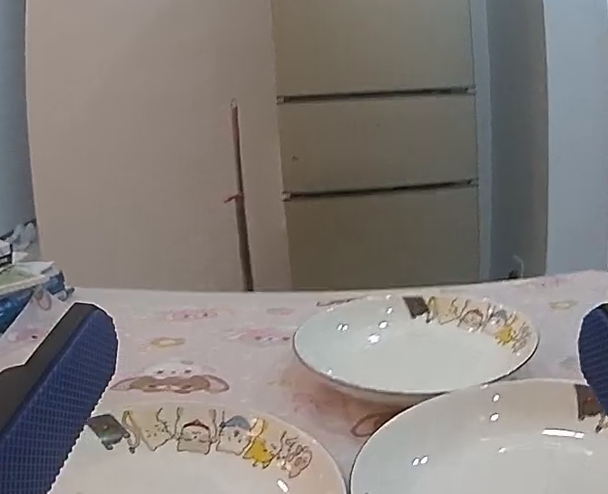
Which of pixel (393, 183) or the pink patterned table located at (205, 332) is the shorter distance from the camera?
pink patterned table located at (205, 332)
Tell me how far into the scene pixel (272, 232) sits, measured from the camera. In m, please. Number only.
1.914
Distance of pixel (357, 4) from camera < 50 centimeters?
No
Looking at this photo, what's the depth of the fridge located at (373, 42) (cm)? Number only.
134.4
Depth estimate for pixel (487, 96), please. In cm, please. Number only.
190.4
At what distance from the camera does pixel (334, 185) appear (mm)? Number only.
1433
